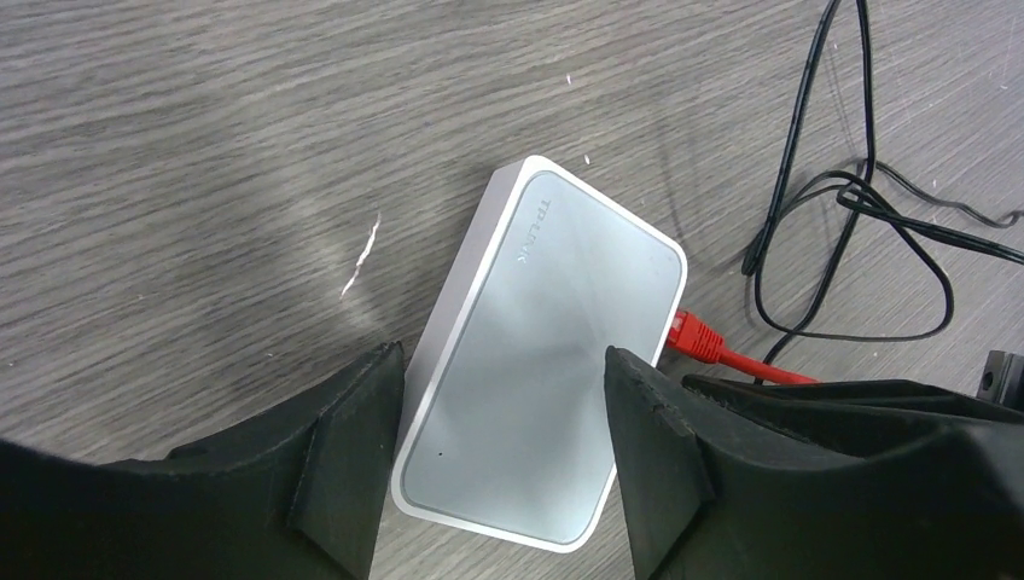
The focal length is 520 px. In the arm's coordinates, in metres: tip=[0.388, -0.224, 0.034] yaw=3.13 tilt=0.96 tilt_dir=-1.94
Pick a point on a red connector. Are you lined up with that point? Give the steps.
Red connector: at (694, 338)
Where the gripper would land if lowered straight down: (503, 356)
Error right in the image ≈ 0.075 m
Error up in the image ≈ 0.002 m
Image right, in the arm's axes = (cos(yaw), sin(yaw)) = (cos(3.13), sin(3.13)) = (-1.000, 0.012)
Image up, in the arm's axes = (-sin(yaw), cos(yaw)) = (-0.012, -1.000)
Move = error right × image right + error up × image up = 0.075 × (-1.000, 0.012) + 0.002 × (-0.012, -1.000) = (-0.075, -0.001) m
New position = tip + move = (0.388, -0.224) + (-0.075, -0.001) = (0.313, -0.225) m
Distance to move = √((-0.075)² + (-0.001)²) = 0.075 m
Lined up (within 0.02 m)? 0.075 ≥ 0.02, so no
